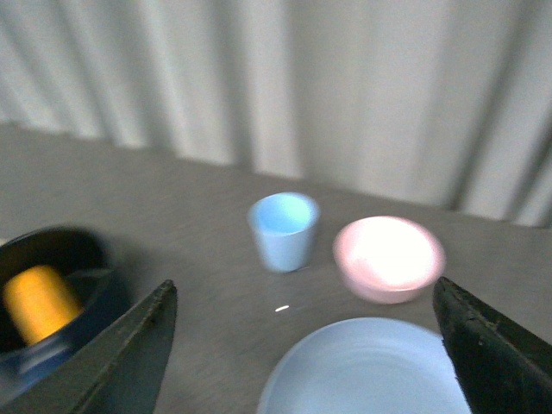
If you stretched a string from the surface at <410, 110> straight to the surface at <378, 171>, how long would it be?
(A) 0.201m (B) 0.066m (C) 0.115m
(C) 0.115m
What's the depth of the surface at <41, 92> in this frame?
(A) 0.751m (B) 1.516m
(A) 0.751m
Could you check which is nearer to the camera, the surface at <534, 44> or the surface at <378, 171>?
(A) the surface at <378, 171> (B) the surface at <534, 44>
(B) the surface at <534, 44>
